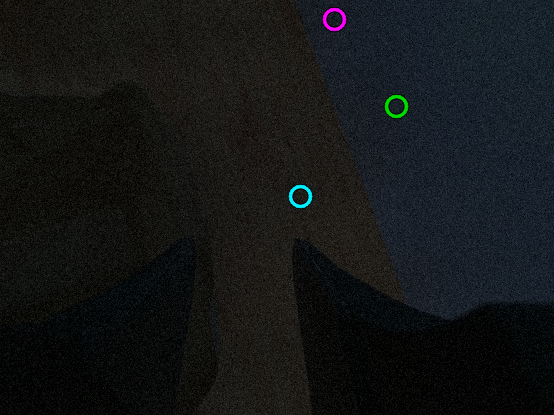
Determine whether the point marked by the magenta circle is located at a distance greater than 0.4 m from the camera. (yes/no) Yes
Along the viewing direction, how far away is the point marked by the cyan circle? Approximately 0.520 m
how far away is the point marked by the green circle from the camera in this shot Approximately 0.468 m
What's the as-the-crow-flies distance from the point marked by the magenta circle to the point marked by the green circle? Approximately 0.156 m
